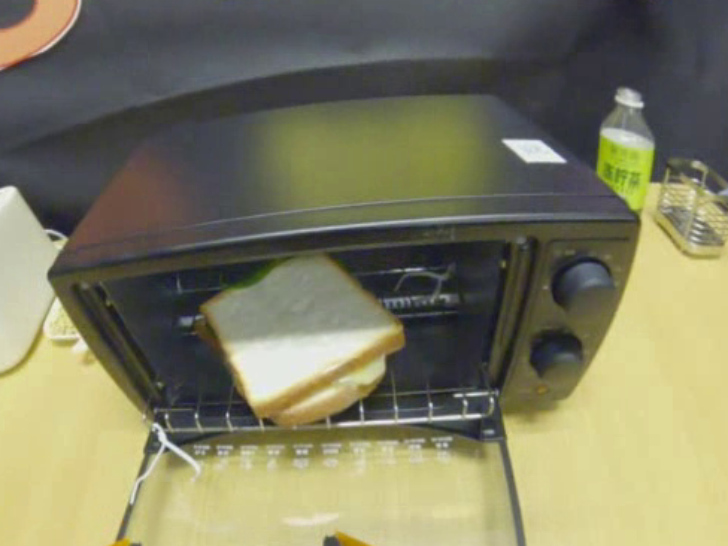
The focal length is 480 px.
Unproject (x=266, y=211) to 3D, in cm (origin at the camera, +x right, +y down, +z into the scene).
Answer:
(-5.0, -3.8, 24.8)

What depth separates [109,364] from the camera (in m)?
0.272

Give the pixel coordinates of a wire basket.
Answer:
[697,205]

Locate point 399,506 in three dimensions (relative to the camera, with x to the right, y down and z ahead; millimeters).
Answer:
(32, 172, 283)

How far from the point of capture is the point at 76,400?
0.370 m

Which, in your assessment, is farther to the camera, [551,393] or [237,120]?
[237,120]

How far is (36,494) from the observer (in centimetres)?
27.7

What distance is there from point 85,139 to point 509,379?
25.67 inches

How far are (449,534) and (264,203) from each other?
257mm

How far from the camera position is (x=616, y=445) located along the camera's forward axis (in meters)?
0.316

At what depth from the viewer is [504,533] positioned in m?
0.260

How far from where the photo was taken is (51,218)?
0.654 meters

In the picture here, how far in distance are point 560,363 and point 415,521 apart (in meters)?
0.148

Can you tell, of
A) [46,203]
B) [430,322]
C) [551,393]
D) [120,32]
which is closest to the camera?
[551,393]

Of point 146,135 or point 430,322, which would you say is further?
point 146,135

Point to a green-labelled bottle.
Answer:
[624,151]

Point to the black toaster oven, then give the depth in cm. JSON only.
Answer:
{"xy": [354, 187], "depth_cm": 26.2}

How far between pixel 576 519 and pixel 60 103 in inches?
31.67

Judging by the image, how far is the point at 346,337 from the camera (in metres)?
0.287

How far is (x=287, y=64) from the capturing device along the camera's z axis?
60.3 cm
